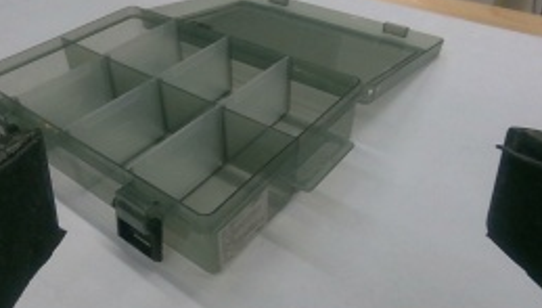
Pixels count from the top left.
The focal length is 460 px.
**Depth reading at the spot at pixel (314, 5), in cm?**
roughly 42.3 cm

**So how far is the spot at pixel (314, 5) from the spot at pixel (65, 304), in cm?**
roughly 33.4 cm

**The spot at pixel (465, 124) to the spot at pixel (520, 78), how far, in cm?**
roughly 7.8 cm

**How far is the spot at pixel (314, 225) from where the picture was taken, in cm?**
roughly 22.9 cm

**How distant is the spot at pixel (254, 191) from the spot at pixel (193, 84), in cm?**
roughly 12.0 cm

